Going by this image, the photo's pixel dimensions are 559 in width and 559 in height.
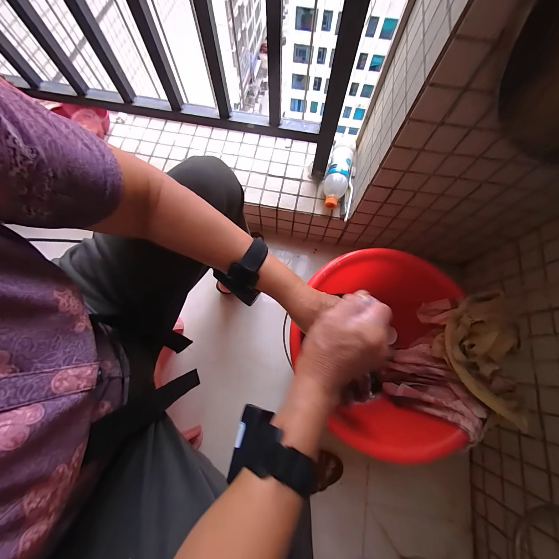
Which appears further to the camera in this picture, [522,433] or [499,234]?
[499,234]

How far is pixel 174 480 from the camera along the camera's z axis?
274 mm

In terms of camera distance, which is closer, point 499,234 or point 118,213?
point 118,213

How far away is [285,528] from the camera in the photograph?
0.565 feet

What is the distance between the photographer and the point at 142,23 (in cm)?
43.6

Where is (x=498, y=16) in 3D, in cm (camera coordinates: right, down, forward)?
(23.3, -27.9, 25.2)

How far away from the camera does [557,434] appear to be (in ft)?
1.431

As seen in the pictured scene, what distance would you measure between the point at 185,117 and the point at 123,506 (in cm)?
73.3

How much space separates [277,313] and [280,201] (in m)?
0.319

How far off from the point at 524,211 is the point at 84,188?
74.4 cm

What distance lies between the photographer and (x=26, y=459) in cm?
14.3

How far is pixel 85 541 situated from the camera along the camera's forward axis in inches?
8.71

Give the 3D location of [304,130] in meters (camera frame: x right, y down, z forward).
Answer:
(0.060, -0.360, 0.574)

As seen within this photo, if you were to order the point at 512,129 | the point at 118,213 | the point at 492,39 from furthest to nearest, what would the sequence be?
the point at 512,129 > the point at 492,39 > the point at 118,213

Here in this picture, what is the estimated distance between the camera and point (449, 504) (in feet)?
1.898

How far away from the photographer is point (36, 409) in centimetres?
15.5

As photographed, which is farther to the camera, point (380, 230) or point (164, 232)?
point (380, 230)

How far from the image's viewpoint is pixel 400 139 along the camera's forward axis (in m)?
0.401

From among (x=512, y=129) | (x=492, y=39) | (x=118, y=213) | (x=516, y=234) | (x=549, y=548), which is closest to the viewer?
(x=118, y=213)

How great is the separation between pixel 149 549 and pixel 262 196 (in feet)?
2.163

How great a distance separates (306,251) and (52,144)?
0.661 metres

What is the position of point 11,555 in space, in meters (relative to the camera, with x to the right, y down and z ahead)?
(-0.150, 0.154, 0.133)

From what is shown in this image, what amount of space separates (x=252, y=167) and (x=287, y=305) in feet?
1.811
